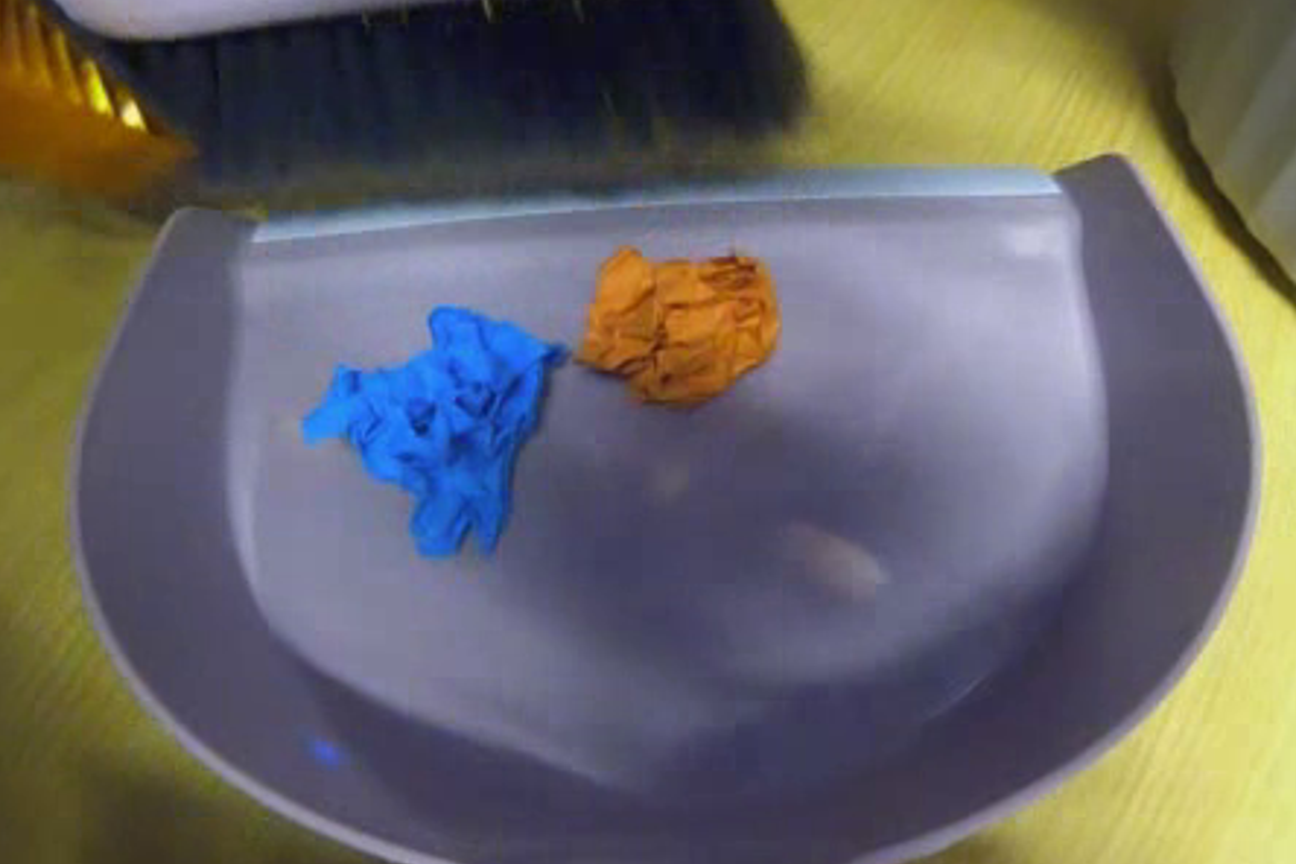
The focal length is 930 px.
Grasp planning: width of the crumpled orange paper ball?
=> Best guess: 3.7 cm.
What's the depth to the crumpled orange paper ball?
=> 17.0 cm or so.
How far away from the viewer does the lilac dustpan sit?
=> It's about 15.2 cm away.
